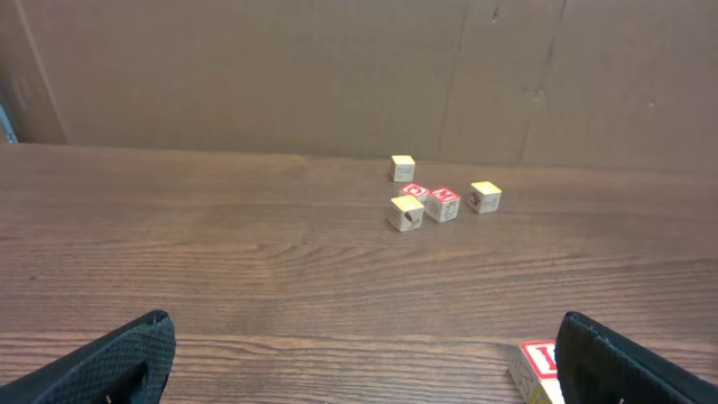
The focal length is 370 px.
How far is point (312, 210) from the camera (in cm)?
46.8
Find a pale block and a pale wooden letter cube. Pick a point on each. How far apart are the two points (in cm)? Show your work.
Pale block: pixel (442, 198), depth ≈ 45.2 cm
Pale wooden letter cube: pixel (407, 208), depth ≈ 42.5 cm
Gap in the image plane ≈ 4.8 cm
Depth gap = 45.2 - 42.5 = 2.7 cm
Total distance = sqrt(gap in the image plane^2 + depth gap^2) = sqrt(4.8^2 + 2.7^2) = 5.5 cm
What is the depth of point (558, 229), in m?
0.463
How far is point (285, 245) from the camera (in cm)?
40.0
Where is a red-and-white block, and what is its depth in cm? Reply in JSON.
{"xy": [532, 368], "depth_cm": 24.9}
